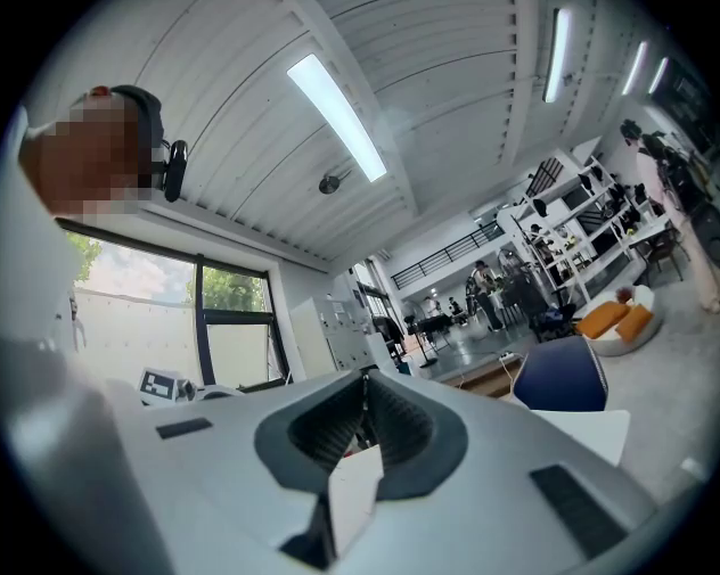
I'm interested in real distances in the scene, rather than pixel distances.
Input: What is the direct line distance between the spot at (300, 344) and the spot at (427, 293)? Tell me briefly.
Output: 4.22 m
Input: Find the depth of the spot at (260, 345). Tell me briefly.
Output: About 1.89 m from the camera.
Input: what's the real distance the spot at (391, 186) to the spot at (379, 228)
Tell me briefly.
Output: Around 0.83 m, point to point.
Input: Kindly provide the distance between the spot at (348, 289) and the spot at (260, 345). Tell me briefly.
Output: Best guess: 2.21 m.
